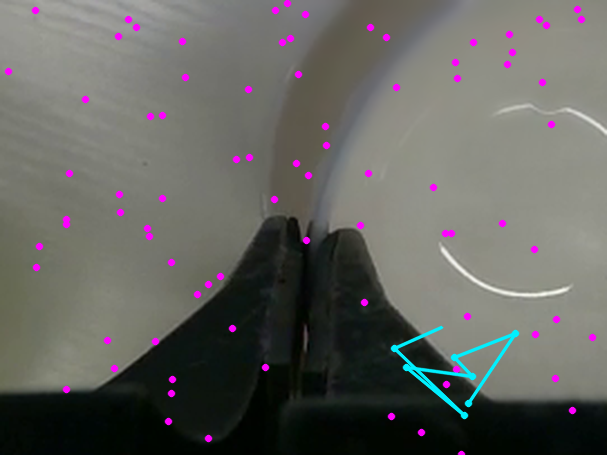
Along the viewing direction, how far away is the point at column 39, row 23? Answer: 249 mm.
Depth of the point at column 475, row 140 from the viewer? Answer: 188 mm.
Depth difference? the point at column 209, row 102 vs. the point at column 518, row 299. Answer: 60 mm.
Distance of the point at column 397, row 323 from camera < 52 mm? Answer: No.
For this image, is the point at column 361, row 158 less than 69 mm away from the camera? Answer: No.
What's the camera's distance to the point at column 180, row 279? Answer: 267 mm.
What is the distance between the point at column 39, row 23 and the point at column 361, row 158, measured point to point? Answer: 125 mm.
